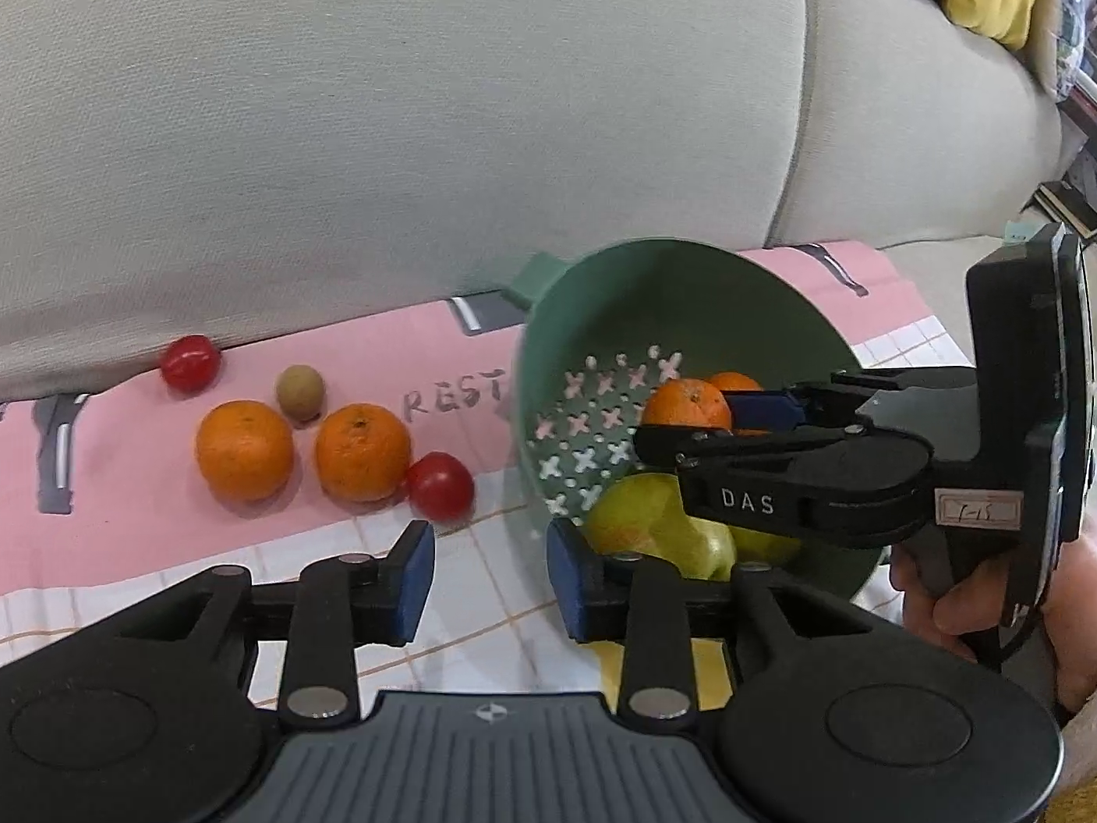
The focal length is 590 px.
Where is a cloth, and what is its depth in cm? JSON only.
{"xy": [488, 608], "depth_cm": 24.1}
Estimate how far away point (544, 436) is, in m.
0.293
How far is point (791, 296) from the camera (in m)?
0.279
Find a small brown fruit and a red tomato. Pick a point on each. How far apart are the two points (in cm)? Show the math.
Small brown fruit: pixel (299, 391), depth ≈ 27.1 cm
Red tomato: pixel (441, 487), depth ≈ 25.1 cm
Offset in the image plane ≈ 8.3 cm
Depth offset = 27.1 - 25.1 = 2.0 cm
Straight-line distance = sqrt(offset in the image plane^2 + depth offset^2) = sqrt(8.3^2 + 2.0^2) = 8.5 cm
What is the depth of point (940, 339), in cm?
40.6
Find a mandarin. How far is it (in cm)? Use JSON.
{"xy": [687, 402], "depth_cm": 24.2}
